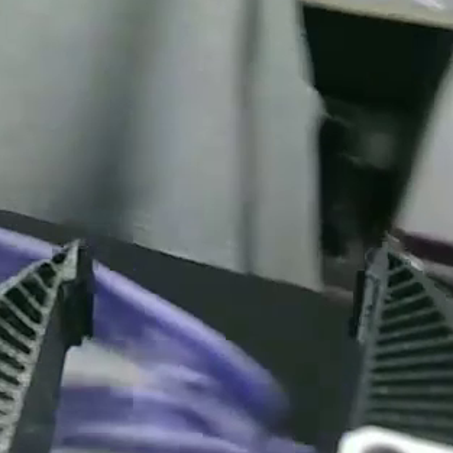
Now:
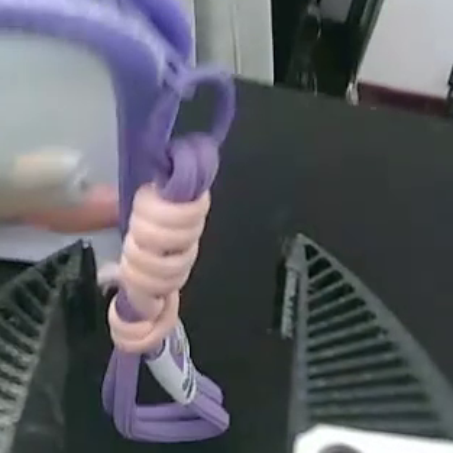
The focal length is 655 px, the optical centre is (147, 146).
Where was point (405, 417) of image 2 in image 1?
on the gripper
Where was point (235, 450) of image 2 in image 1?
out of view
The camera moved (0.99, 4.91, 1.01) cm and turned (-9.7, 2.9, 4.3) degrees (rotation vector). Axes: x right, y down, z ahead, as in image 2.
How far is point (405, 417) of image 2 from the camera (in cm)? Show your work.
Match in image 1: it moves with the camera, so can't triangulate
Depth by eye ≈ 8.4 cm
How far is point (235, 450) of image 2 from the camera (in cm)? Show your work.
Match in image 1: out of view, so can't triangulate
Depth by eye ≈ 22.9 cm
